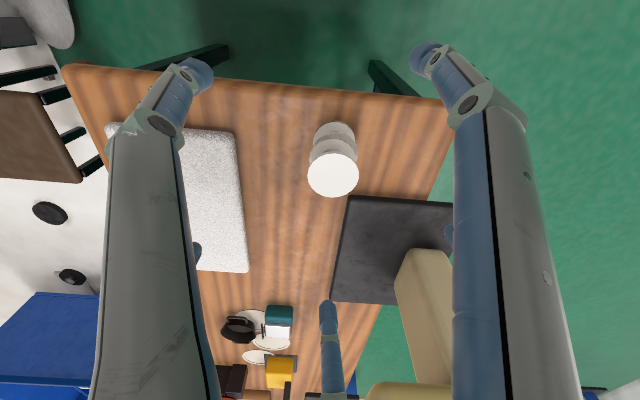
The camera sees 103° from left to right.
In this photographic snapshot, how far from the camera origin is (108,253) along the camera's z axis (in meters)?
0.045

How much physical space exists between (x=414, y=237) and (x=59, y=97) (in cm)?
128.8

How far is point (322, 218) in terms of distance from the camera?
0.680 metres

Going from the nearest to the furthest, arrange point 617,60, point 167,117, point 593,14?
point 167,117, point 593,14, point 617,60

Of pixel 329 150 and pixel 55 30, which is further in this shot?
pixel 55 30

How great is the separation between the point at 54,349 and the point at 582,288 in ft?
12.753

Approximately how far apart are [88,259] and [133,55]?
5.538 ft

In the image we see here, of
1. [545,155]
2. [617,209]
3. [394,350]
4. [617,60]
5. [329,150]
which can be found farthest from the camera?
[394,350]

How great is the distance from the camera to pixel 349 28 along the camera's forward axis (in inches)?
41.88

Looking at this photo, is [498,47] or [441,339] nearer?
[441,339]

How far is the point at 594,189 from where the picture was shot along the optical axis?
1519 mm

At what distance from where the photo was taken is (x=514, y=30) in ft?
3.469

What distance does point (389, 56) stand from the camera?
112.2 cm

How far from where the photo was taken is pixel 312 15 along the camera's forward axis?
1.040 meters

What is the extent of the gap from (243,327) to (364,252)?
0.656 metres

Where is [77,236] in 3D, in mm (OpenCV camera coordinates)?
(-1740, 262, 1818)

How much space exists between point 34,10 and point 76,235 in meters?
1.433

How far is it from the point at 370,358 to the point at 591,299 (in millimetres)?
2172

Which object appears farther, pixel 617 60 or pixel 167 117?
pixel 617 60

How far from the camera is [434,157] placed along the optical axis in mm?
566

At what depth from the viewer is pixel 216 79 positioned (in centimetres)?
49.2

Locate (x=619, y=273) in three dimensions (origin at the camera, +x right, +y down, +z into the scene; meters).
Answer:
(2.338, 0.574, 1.978)

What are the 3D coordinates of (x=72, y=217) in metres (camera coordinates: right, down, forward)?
(-1.669, 0.118, 1.709)
